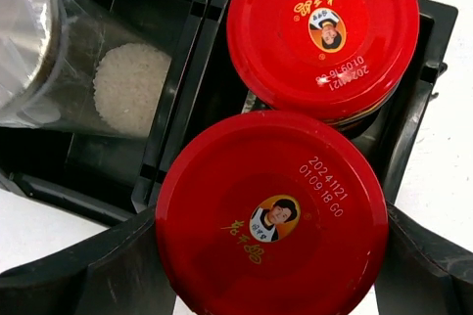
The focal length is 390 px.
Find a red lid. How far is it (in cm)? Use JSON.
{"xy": [280, 265], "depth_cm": 11.2}
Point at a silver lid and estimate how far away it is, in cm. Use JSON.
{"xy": [44, 60], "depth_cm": 12.6}
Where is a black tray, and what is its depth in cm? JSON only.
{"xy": [192, 40], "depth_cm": 20.0}
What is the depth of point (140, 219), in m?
0.115
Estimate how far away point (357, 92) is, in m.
0.129
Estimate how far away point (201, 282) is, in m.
0.112
